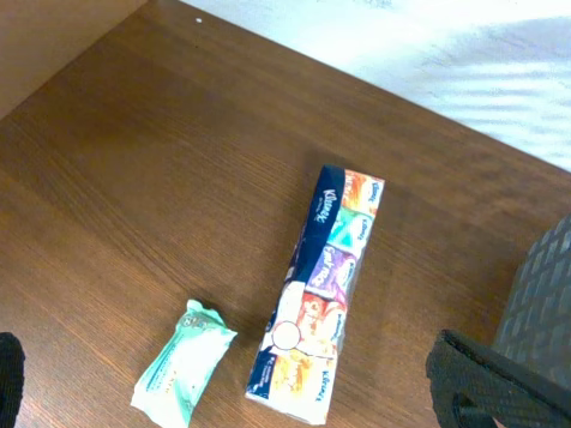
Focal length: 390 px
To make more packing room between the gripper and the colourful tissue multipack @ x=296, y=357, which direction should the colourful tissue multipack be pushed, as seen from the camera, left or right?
Right.
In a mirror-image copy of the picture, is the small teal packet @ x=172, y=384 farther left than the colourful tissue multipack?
No.
